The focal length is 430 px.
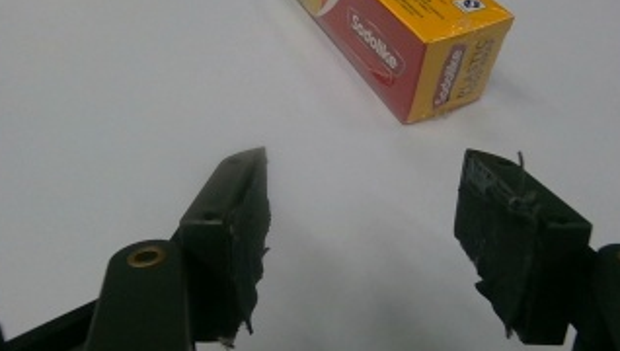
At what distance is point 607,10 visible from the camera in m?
0.296

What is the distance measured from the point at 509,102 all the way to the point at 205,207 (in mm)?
211

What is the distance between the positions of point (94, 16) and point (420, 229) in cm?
24.2

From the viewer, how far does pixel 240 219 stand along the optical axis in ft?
0.258

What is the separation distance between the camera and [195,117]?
22.0cm

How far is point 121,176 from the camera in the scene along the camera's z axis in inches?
7.75

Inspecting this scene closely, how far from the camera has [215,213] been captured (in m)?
0.074

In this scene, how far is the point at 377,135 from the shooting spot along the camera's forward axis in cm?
21.6

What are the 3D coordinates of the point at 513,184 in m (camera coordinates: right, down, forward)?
(0.040, 0.002, 0.081)

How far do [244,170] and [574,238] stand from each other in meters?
0.062

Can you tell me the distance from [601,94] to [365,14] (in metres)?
0.150

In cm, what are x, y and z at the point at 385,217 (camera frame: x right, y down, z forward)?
(3.3, 1.8, 18.7)

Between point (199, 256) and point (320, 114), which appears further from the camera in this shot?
point (320, 114)

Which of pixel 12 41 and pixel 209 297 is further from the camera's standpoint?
pixel 12 41

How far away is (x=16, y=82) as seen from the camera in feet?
0.763

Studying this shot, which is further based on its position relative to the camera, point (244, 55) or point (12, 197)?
point (244, 55)

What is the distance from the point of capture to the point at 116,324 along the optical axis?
5.6cm

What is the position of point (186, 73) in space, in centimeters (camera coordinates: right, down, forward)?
(-7.0, -5.8, 24.1)

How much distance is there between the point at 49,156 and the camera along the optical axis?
0.202 metres

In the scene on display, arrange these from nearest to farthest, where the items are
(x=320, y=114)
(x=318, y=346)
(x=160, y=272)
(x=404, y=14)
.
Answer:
1. (x=160, y=272)
2. (x=318, y=346)
3. (x=404, y=14)
4. (x=320, y=114)

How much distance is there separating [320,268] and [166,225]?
0.068 meters

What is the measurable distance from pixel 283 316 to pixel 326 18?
0.175 metres

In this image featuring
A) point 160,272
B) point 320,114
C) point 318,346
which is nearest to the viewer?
point 160,272
